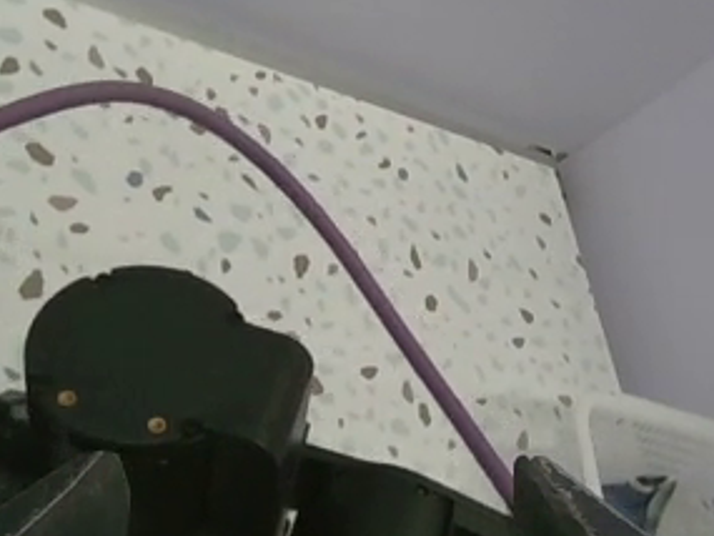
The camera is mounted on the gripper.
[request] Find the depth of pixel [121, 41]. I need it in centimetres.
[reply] 76.1
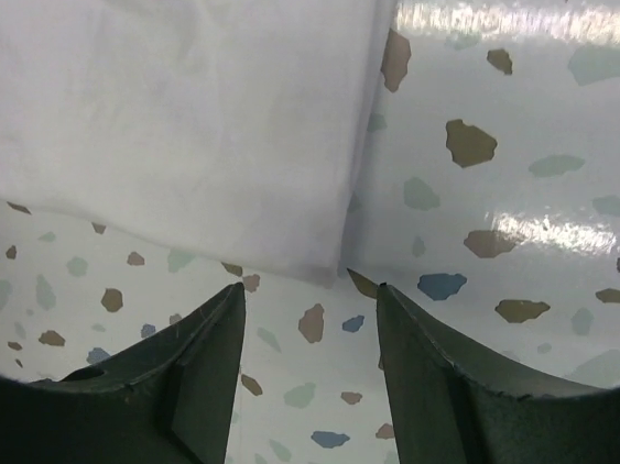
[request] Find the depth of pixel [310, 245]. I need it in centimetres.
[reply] 17.8
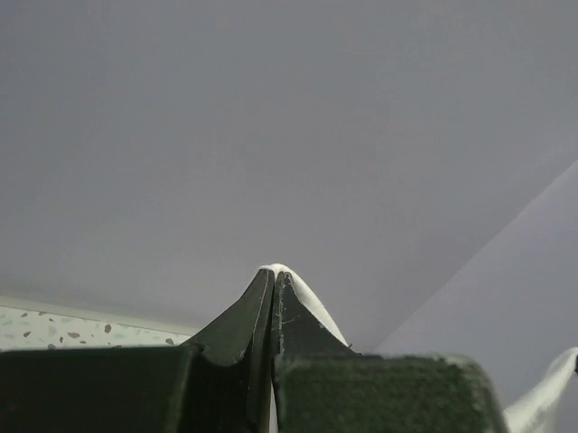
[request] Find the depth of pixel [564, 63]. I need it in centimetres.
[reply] 62.7
